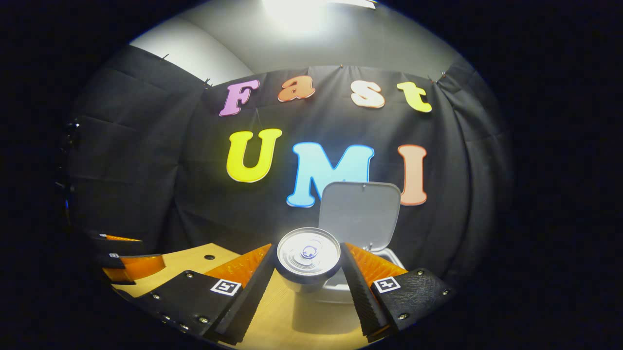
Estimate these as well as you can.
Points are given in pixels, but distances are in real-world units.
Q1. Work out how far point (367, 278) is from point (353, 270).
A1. 0.019 m

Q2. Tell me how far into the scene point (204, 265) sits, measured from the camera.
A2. 0.432 m

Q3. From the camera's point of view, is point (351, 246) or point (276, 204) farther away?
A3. point (276, 204)

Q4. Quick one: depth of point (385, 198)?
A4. 0.343 m

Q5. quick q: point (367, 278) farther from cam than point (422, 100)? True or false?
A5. false

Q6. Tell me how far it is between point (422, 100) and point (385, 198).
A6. 0.762 m

